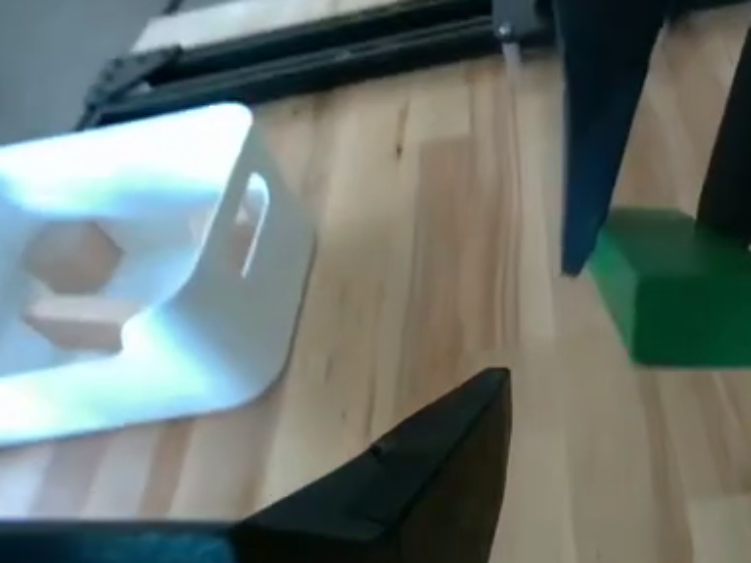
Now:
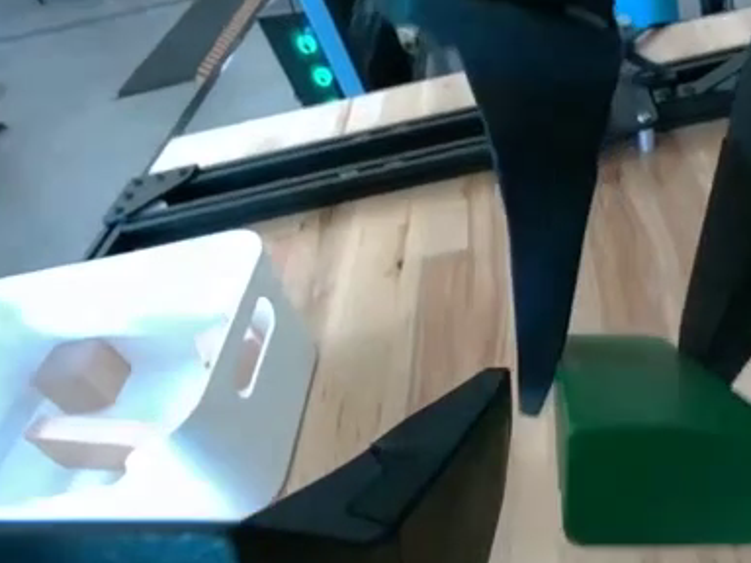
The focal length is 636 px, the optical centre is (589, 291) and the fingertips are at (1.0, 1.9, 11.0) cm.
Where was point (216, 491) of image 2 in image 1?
[213, 370]
